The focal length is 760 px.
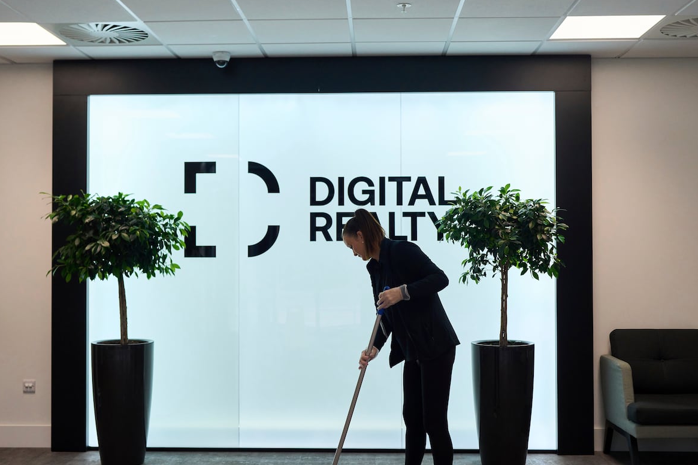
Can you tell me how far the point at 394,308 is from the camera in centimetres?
393

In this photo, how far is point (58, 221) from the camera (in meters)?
4.96

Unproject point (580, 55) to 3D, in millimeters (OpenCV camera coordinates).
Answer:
(1674, -1276, 5493)

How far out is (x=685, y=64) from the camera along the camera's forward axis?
555 centimetres

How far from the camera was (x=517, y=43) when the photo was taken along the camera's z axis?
5.20m

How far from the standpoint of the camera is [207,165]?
561 cm

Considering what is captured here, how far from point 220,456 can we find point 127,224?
178 centimetres

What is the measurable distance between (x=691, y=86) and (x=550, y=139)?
1.09 metres

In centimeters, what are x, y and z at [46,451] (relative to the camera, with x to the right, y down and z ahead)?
(-218, 158, 546)

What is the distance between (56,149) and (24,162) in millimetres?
292

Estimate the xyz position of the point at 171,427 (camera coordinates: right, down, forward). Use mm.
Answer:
(-1297, 1428, 5550)

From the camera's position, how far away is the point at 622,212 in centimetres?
555

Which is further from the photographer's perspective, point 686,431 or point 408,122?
point 408,122

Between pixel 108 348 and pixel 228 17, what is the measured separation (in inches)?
88.5

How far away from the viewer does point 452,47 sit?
5.30 meters

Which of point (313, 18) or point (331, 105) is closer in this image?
point (313, 18)

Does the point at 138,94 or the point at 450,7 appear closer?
the point at 450,7

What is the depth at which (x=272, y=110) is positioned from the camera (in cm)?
562

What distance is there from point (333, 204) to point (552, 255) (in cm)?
162

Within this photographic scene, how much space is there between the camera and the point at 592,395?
17.7 feet

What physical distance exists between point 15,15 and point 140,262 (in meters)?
1.67
